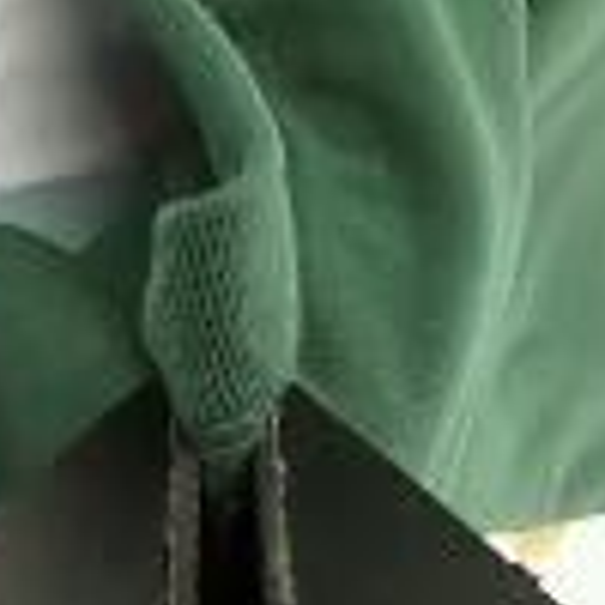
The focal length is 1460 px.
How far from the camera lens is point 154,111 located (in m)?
0.291

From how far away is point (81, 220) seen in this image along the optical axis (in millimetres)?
283

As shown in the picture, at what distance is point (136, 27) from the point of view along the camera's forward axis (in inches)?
11.05

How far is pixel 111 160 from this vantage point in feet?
0.937

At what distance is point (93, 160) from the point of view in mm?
282

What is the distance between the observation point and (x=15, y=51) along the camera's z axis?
25.9 cm

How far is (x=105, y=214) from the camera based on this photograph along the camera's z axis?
0.945ft
